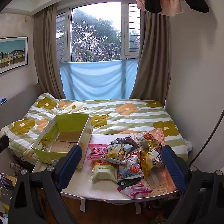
- need distance the cream packet seen at (104, 173) to the point at (94, 157)
- 3.5 inches.
- I wonder if the point at (94, 157) is further away from the camera than the point at (206, 133). Answer yes or no.
- No.
- Seen from the camera, which is farther off, the cream packet seen at (104, 173) or the point at (90, 78)?
- The point at (90, 78).
- Looking at this photo, what's the depth of the point at (202, 60)?
- 22.3 inches.
- The point at (192, 56) — depth?
- 27.3 inches.
- Which of the point at (90, 107) and the point at (59, 177) is at the front, depth-wise?
- The point at (59, 177).
